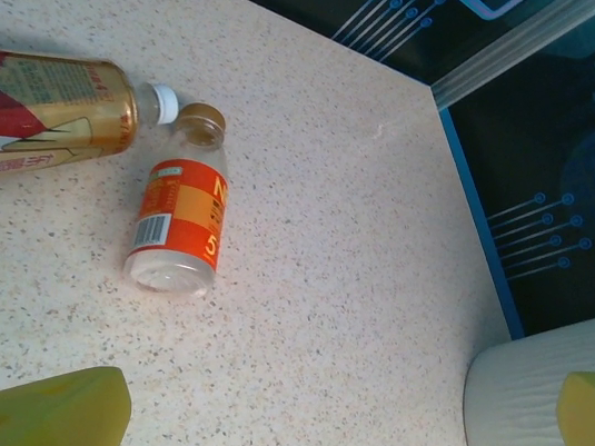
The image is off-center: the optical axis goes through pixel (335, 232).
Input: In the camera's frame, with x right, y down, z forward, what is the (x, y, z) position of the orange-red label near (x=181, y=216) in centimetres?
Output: (-10.1, -1.1, 28.4)
